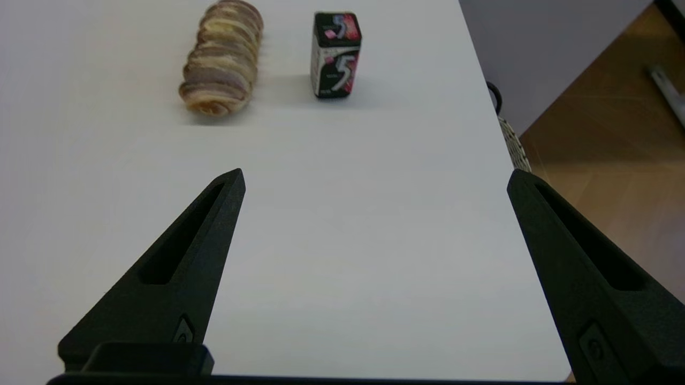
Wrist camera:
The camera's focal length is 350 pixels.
- nearest to cam (the spot at pixel x=337, y=145|the spot at pixel x=515, y=138): the spot at pixel x=337, y=145
- nearest to cam (the spot at pixel x=125, y=143|the spot at pixel x=350, y=338): the spot at pixel x=350, y=338
- nearest to cam (the spot at pixel x=161, y=140|the spot at pixel x=48, y=328): the spot at pixel x=48, y=328
- distance the spot at pixel x=125, y=143 to the spot at pixel x=515, y=138: 36.0 inches
- the spot at pixel x=368, y=324 depth value: 11.6 inches
- distance between the spot at pixel x=368, y=324 and the spot at pixel x=350, y=338: 0.8 inches
